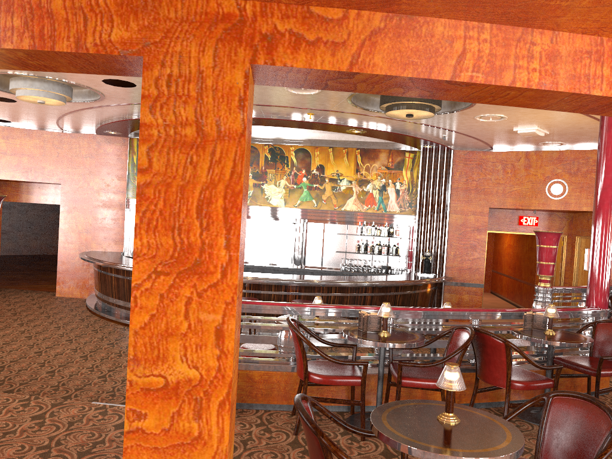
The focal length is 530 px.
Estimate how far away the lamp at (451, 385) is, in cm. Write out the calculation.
Opposite edges: (450, 362), (452, 426)
Actual size ≈ 28.2 cm
Apparent size = √((452 − 450)² + (426 − 362)²) = 64 px
Depth = focal length × actual size ÷ apparent size = 530 × 28.2 ÷ 64 = 233.5 cm
